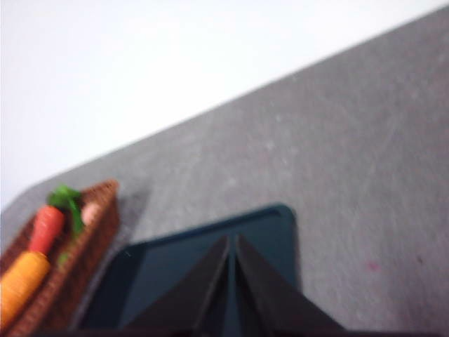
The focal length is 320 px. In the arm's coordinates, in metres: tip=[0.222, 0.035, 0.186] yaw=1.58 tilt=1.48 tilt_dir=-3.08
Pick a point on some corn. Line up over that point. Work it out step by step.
Corn: pixel (18, 287)
Going straight down, the gripper lands: below the picture
Gap right in the picture ≈ -0.376 m
Gap up in the picture ≈ 0.211 m
Picture right, in the arm's axes = (cos(yaw), sin(yaw)) = (cos(1.58), sin(1.58)) = (-0.009, 1.000)
Picture up, in the arm's axes = (-sin(yaw), cos(yaw)) = (-1.000, -0.009)
Move = gap right × picture right + gap up × picture up = -0.376 × (-0.009, 1.000) + 0.211 × (-1.000, -0.009) = (-0.208, -0.378) m
Target = tip + move = (0.222, 0.035) + (-0.208, -0.378) = (0.014, -0.343) m
Length of the move = √((-0.208)² + (-0.378)²) = 0.431 m
Lined up before moving (within 0.02 m)? 0.431 ≥ 0.02, so no
